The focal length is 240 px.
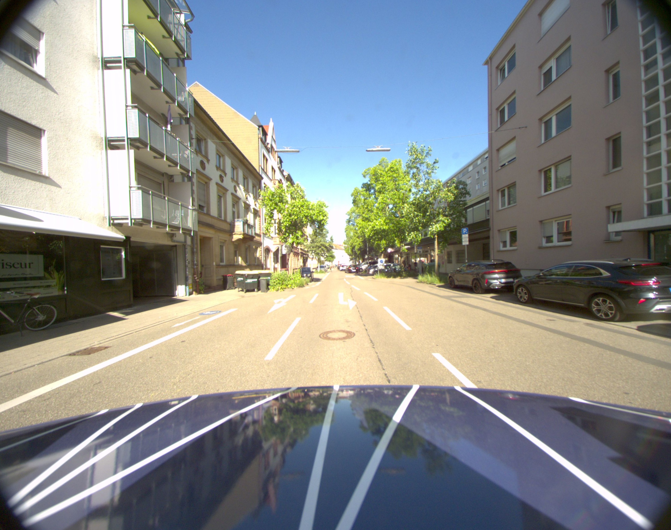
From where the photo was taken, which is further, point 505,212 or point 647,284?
point 505,212

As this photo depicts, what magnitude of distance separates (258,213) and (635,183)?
81.5 feet

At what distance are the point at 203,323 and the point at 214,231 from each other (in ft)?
31.1

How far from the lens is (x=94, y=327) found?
7.04m

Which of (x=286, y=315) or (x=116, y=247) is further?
(x=116, y=247)

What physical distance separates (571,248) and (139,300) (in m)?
21.3

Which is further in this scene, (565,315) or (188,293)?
(188,293)

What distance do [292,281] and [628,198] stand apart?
1647 centimetres

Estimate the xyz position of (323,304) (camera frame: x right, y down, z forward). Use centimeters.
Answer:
(-55, 157, 998)

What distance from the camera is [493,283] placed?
10.6 meters

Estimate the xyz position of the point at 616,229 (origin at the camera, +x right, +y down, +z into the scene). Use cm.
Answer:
(989, -134, 833)

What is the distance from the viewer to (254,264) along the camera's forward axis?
22.8 metres

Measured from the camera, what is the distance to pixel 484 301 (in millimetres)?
9967

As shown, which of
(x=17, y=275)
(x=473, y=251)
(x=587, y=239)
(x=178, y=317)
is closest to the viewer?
(x=17, y=275)

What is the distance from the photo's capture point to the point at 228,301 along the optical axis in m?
12.3

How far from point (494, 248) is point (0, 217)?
21881 mm

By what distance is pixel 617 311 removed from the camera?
18.4 ft

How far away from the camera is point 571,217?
11.2 m

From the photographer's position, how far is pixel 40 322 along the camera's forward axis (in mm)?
6079

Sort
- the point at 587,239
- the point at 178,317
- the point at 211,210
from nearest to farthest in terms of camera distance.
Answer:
the point at 178,317 < the point at 587,239 < the point at 211,210

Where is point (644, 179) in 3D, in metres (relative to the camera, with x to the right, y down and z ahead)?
(11.01, -3.13, 8.43)

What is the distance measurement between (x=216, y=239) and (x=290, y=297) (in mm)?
7288

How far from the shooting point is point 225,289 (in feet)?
51.7
